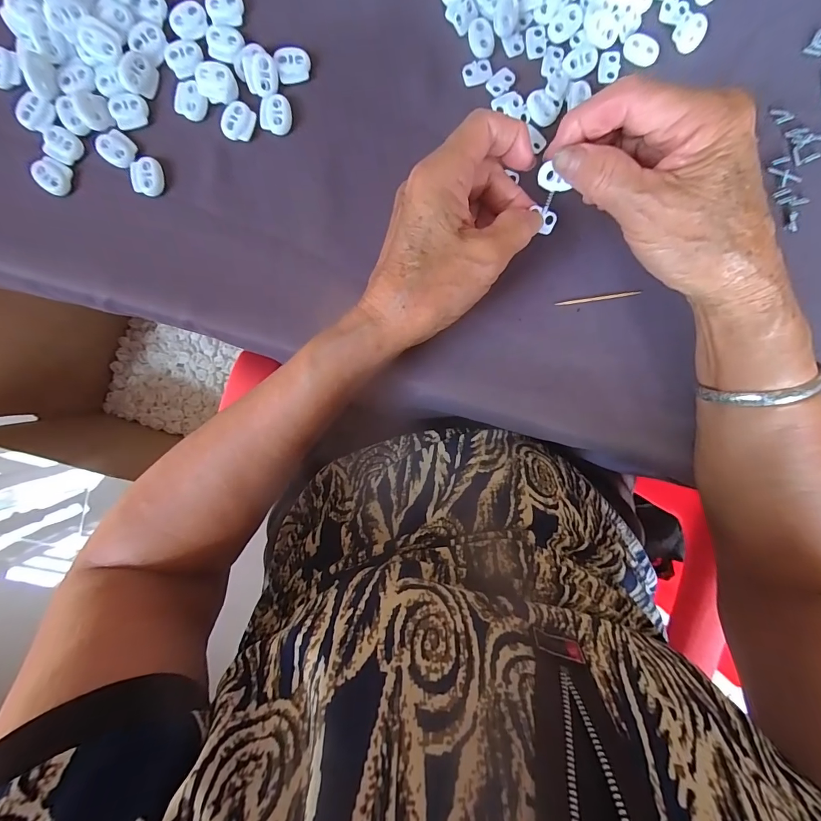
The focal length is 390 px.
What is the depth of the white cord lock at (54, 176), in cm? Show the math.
Edges: (31, 166), (72, 187)
Actual span ≈ 2.9 cm
Span in pixels = √((72 − 31)² + (187 − 166)²) = 46 px
Distance = focal length × actual span / span in pixels = 390 × 2.9 / 46 = 24.6 cm
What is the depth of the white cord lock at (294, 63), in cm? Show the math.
Edges: (273, 59), (310, 59)
Actual span ≈ 2.3 cm
Span in pixels = 310 − 273 = 37 px
Distance = focal length × actual span / span in pixels = 390 × 2.3 / 37 = 24.2 cm
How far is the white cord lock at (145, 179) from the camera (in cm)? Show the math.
Edges: (147, 156), (148, 197)
Actual span ≈ 2.6 cm
Span in pixels = √((148 − 147)² + (197 − 156)²) = 41 px
Distance = focal length × actual span / span in pixels = 390 × 2.6 / 41 = 24.7 cm
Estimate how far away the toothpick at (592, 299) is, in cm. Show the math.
Edges: (554, 304), (641, 292)
Actual span ≈ 6.0 cm
Span in pixels = √((641 − 554)² + (304 − 292)²) = 88 px
Distance = focal length × actual span / span in pixels = 390 × 6.0 / 88 = 26.6 cm
